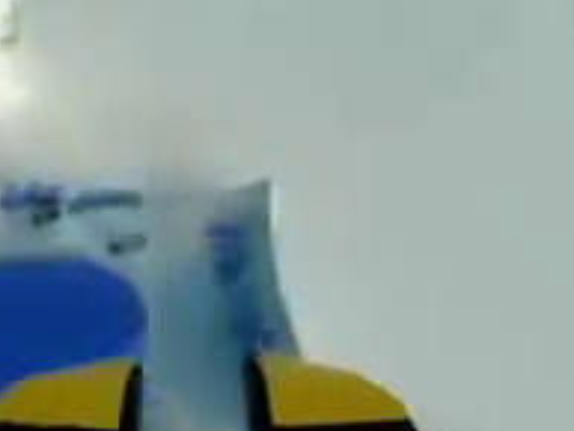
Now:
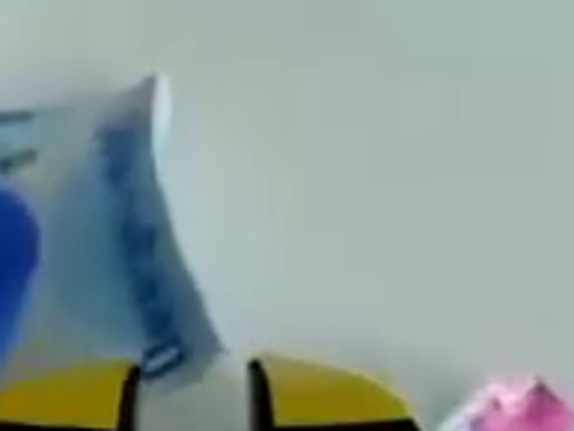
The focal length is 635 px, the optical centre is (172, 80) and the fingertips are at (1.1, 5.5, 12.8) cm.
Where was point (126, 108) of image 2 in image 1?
[241, 208]
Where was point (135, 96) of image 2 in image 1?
[249, 197]
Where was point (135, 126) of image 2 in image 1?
[250, 227]
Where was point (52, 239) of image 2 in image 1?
[159, 327]
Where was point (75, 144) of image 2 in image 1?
[186, 235]
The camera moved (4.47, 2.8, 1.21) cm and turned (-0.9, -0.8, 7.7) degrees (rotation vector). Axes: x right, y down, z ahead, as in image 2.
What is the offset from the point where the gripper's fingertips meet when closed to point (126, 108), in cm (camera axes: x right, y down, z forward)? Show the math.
Match in image 1: (241, 208)
Lens distortion: small
Without the rotation = (241, 208) rotated by (0.9, 0.8, -7.7) degrees = (266, 187)
Parallax in x = 266 - 126 = 140 px
Pixels from centre = 266 - 172 = 94 px
Depth = (focal length * move right - pixels from centre * move ahead) / parallax = (635 * 4.47 - 94 * 1.21) / 140 = (2838.45 - 113.74) / 140 = 2724.71 / 140 = 19.5 cm
Right of the camera = (x - centre x) * depth / focal length = (126 - 172) * 19.5 / 635 = -1.4 cm
Down from the camera = (y - centre y) * depth / focal length = (108 - 80) * 19.5 / 635 = 0.9 cm
From the fingertips = (right, down, depth) - fingertips = (-1.4, 0.9, 19.5) - (1.1, 5.5, 12.8) = (-2.5, -4.6, 6.7) cm
Between the fingers? no
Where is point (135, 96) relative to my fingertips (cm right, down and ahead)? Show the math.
Match in image 1: (249, 197)
Lens distortion: small
Without the rotation = (249, 197) rotated by (0.9, 0.8, -7.7) degrees = (272, 175)
Parallax in x = 272 - 135 = 137 px
Pixels from centre = 272 - 172 = 100 px
Depth = (focal length * move right - pixels from centre * move ahead) / parallax = (635 * 4.47 - 100 * 1.21) / 137 = (2838.45 - 121) / 137 = 2717.45 / 137 = 19.8 cm
Right of the camera = (x - centre x) * depth / focal length = (135 - 172) * 19.8 / 635 = -1.2 cm
Down from the camera = (y - centre y) * depth / focal length = (96 - 80) * 19.8 / 635 = 0.5 cm
From the fingertips = (right, down, depth) - fingertips = (-1.2, 0.5, 19.8) - (1.1, 5.5, 12.8) = (-2.3, -5.0, 7.0) cm
Between the fingers? no
